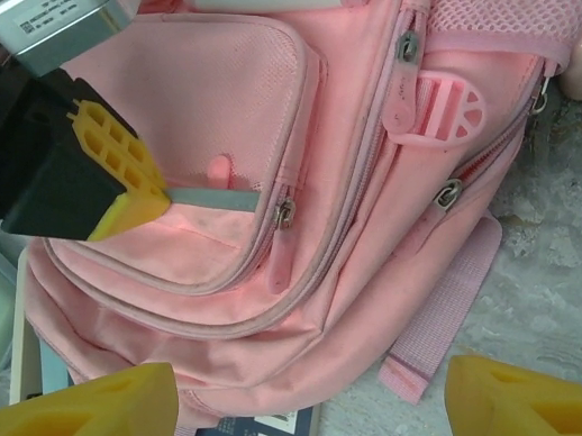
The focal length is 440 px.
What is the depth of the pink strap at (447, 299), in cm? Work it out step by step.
Actual span ≈ 10.9 cm
Endpoints: (394, 391), (495, 219)
Apparent span = sqrt((495 - 394)^2 + (391 - 219)^2) = 199 px
Depth = focal length * actual span / apparent span = 440 * 10.9 / 199 = 24.1 cm
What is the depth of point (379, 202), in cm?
17.8
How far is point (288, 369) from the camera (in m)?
0.204
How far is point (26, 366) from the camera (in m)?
0.343
